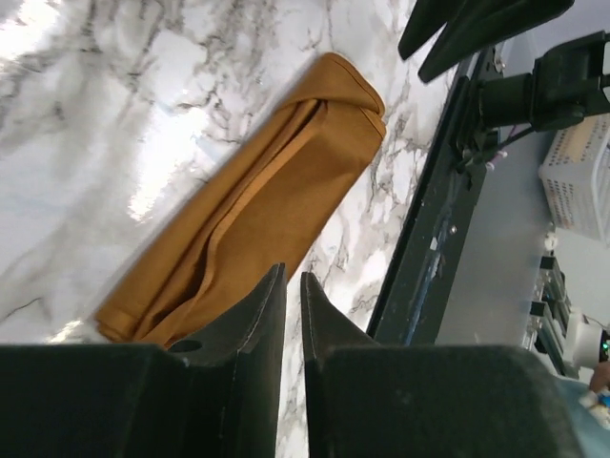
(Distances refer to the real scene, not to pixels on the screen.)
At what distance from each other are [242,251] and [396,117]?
0.755 feet

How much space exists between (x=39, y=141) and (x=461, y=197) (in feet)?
1.488

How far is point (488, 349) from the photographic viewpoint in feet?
0.110

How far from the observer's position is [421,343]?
424 millimetres

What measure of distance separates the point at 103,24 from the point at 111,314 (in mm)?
137

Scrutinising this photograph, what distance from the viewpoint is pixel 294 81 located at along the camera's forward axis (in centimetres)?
26.6

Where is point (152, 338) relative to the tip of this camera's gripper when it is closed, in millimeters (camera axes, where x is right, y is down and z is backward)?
(-70, 33, -33)

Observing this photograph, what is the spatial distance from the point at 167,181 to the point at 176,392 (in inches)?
6.95

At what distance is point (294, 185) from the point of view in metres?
0.247

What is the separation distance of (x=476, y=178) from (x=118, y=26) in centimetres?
46.6

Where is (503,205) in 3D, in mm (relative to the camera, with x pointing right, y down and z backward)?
(323, -46, -610)

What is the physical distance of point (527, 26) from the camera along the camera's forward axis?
0.195 meters

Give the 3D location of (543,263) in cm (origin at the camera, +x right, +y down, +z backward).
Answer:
(51.6, 6.6, -80.9)

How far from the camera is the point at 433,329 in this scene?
44.4cm

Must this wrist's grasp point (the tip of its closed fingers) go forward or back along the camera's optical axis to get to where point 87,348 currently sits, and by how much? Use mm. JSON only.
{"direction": "back", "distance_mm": 116}

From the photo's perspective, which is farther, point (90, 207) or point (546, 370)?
point (90, 207)

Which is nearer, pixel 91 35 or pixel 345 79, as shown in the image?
pixel 91 35

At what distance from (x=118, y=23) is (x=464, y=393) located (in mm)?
217

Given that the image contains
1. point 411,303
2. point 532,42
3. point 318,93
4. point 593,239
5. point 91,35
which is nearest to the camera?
point 91,35

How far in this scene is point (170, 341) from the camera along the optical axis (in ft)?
0.636

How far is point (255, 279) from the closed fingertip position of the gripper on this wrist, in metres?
0.084

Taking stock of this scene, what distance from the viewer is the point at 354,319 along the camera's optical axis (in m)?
0.334

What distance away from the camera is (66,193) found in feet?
0.554

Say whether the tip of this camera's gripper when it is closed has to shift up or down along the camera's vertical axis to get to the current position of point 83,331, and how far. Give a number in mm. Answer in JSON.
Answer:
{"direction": "down", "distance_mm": 28}

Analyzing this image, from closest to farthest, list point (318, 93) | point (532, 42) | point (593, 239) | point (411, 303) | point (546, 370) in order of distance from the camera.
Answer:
point (546, 370)
point (318, 93)
point (411, 303)
point (532, 42)
point (593, 239)

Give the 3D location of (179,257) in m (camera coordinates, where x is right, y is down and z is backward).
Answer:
(-0.068, 0.012, -0.197)

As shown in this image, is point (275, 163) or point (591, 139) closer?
point (275, 163)
